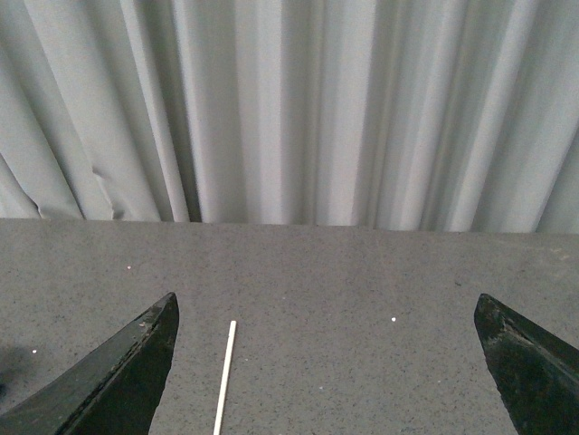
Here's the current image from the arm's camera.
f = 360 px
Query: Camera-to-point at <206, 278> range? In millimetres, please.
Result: 551mm
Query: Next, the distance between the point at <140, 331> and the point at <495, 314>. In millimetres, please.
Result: 86mm
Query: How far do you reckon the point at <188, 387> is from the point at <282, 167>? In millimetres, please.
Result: 385mm
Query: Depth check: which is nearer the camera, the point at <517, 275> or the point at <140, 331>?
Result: The point at <140, 331>
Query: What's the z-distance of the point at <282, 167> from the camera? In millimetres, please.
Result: 640mm
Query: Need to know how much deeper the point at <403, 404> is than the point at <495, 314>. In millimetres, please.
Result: 286mm
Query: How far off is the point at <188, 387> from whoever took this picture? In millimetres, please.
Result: 393mm
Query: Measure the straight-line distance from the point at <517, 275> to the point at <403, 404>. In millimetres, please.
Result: 319mm
